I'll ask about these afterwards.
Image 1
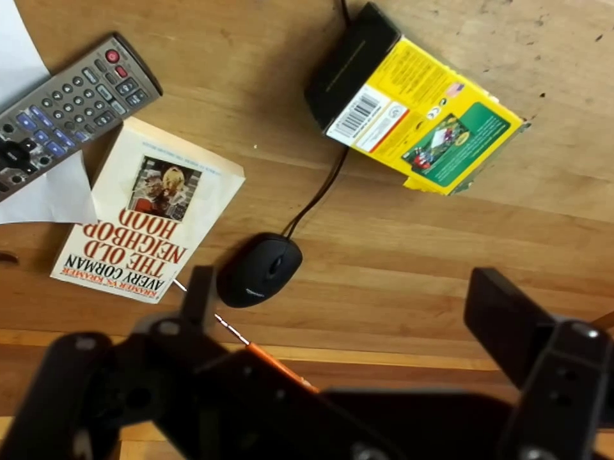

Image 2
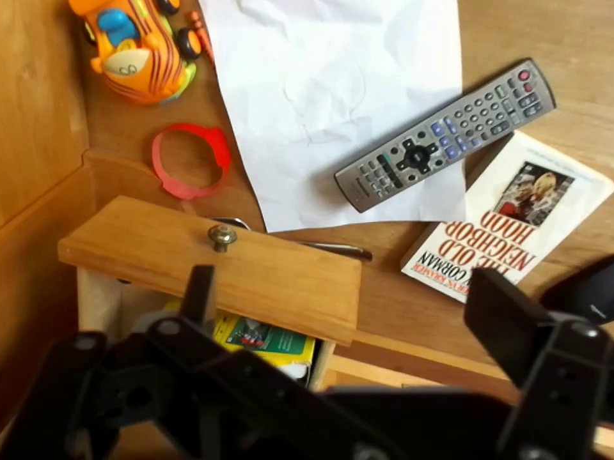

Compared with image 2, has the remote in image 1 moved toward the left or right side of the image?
left
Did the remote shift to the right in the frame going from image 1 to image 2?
yes
